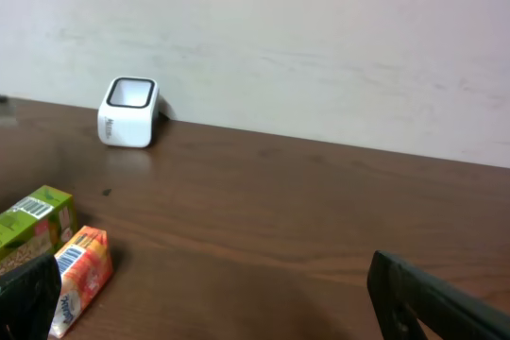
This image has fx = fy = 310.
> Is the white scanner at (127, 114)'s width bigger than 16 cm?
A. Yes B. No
B
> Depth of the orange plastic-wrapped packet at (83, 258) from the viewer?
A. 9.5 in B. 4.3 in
A
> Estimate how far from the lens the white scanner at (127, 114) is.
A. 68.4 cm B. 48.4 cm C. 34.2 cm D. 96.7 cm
B
